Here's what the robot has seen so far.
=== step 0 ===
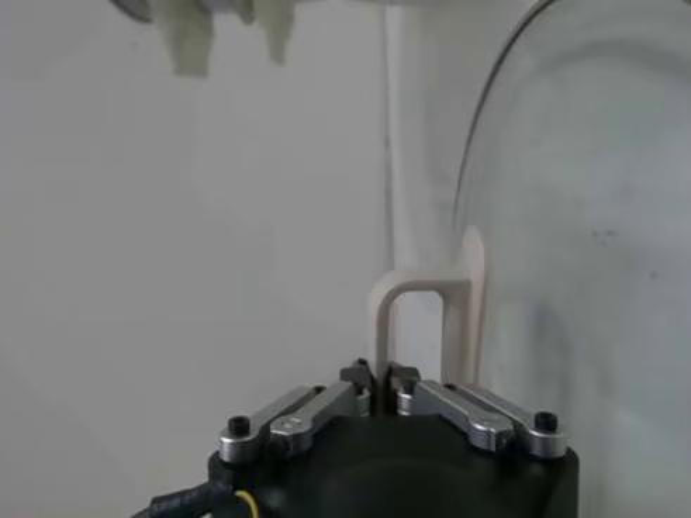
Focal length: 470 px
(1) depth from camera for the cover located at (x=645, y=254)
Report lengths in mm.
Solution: Somewhere near 155 mm.
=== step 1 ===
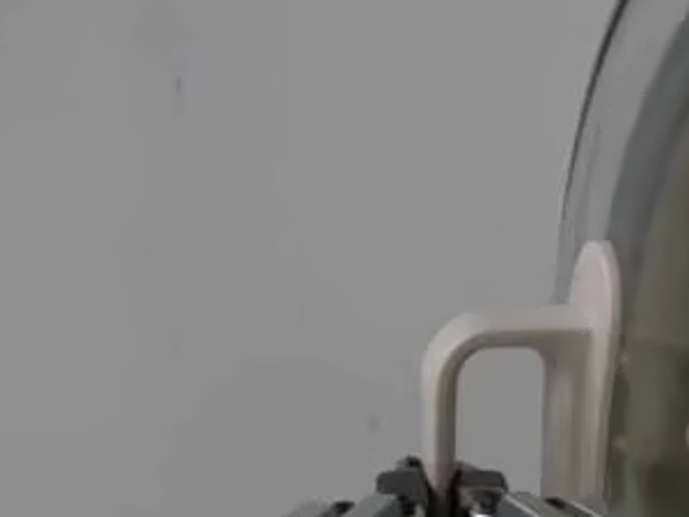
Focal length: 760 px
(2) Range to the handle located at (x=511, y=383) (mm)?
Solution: Roughly 536 mm.
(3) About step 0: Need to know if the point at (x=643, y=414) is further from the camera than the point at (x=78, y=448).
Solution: No.
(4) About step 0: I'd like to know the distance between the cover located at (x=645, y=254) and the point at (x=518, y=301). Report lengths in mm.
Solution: Estimated: 103 mm.
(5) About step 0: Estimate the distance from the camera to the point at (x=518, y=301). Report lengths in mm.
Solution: Approximately 255 mm.
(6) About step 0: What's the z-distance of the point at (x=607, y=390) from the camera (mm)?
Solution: The camera is 181 mm from the point at (x=607, y=390).
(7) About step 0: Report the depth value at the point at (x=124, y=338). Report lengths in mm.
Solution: Around 663 mm.
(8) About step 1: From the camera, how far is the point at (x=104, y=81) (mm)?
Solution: 535 mm or so.
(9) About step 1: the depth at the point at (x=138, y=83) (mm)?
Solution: Close to 534 mm.
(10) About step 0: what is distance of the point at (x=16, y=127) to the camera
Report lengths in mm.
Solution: About 600 mm.
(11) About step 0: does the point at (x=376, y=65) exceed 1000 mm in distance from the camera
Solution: No.
